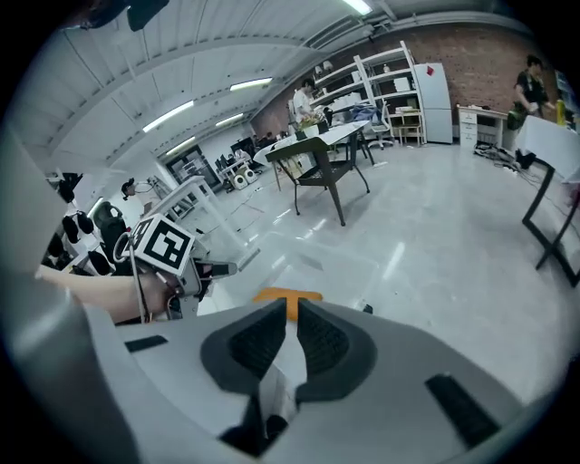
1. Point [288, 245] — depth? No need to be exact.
30 in.
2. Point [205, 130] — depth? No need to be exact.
161 in.
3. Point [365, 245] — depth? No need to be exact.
33 in.
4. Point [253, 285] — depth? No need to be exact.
32 in.
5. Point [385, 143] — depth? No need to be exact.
93 in.
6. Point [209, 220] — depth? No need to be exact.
105 in.
